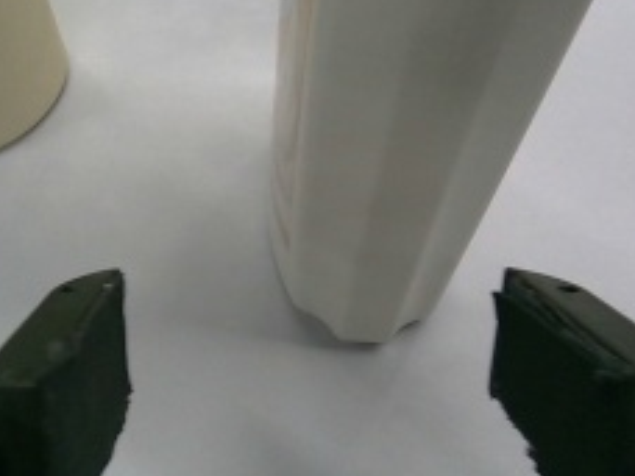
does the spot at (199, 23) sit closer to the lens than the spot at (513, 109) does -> no
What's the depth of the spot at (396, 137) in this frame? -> around 11.5 centimetres
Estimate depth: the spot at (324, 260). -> around 14.9 centimetres
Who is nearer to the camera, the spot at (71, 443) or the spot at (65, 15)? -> the spot at (71, 443)
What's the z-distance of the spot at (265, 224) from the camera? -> around 19.3 centimetres
